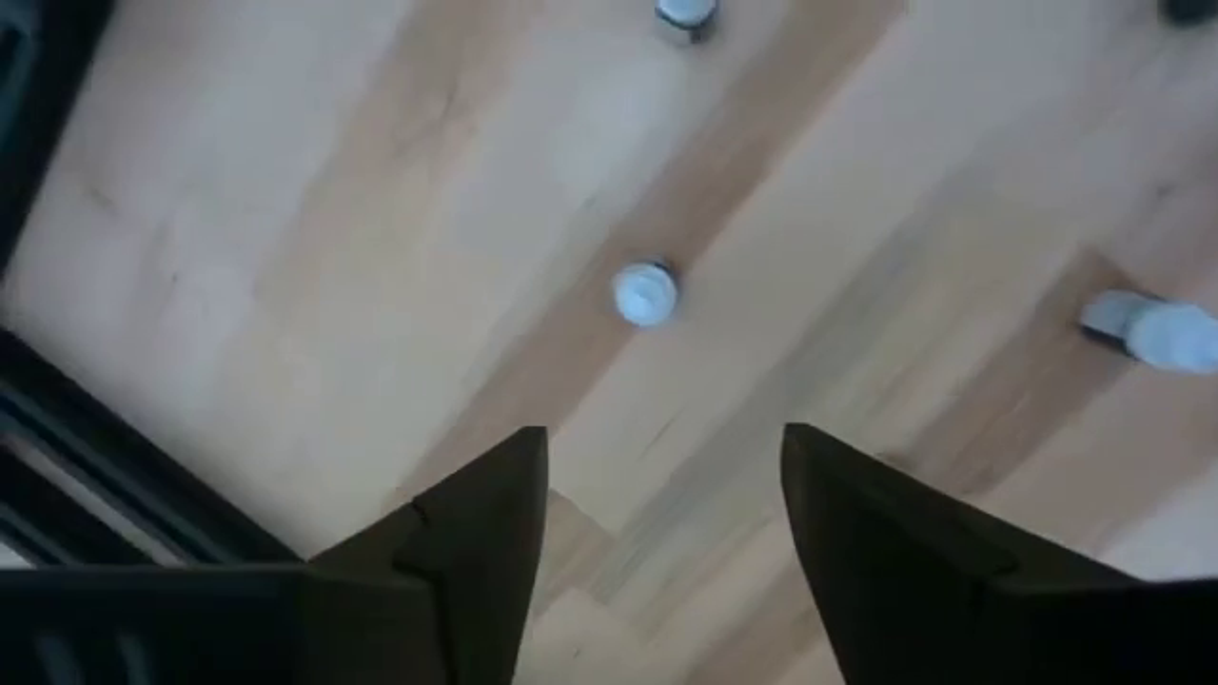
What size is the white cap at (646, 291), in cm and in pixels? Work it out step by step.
True size: about 2.0 cm
Endpoints: (646, 263), (646, 326)
Size in the image = 326 - 263 = 63 px
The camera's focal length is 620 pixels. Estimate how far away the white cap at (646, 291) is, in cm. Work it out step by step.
Depth = focal length * true size / size in the image = 620 * 2.0 / 63 = 19.7 cm
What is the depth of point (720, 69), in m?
0.191
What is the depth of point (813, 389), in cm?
21.2
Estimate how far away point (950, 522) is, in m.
0.069
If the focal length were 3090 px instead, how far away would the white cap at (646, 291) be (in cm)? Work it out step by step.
Depth = focal length * true size / size in the image = 3090 * 2.0 / 63 = 98.1 cm
